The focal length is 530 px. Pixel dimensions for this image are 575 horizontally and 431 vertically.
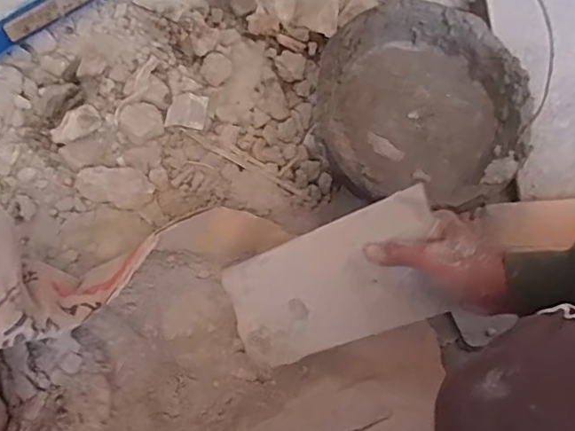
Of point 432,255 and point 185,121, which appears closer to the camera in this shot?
point 432,255

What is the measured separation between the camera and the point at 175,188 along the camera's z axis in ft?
2.207

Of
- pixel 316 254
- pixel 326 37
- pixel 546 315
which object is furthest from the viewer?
pixel 326 37

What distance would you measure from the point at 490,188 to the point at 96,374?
457 mm

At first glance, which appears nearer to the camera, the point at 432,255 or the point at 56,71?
the point at 432,255

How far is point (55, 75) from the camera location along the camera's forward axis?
69.1 centimetres

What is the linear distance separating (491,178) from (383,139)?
0.408 ft

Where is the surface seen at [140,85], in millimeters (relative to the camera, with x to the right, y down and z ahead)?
(-194, -171, 690)

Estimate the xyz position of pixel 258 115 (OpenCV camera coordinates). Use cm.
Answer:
(-3.9, -13.5, 71.9)

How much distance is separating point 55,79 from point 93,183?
177 mm

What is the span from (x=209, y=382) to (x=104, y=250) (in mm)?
203

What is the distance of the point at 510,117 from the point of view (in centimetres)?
61.8

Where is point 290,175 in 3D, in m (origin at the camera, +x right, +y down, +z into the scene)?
(0.004, -0.054, 0.704)

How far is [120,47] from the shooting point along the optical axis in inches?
28.56

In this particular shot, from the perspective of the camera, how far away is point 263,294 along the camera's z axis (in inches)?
22.07

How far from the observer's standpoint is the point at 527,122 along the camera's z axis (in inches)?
23.59

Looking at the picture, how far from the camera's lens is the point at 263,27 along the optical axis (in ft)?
2.425

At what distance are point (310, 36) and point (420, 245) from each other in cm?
41.6

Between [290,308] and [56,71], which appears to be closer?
[290,308]

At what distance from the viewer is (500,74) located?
0.624 meters

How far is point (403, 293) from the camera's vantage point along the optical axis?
506 millimetres

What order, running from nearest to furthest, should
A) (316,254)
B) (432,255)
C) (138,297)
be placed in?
1. (432,255)
2. (316,254)
3. (138,297)

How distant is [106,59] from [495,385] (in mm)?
625
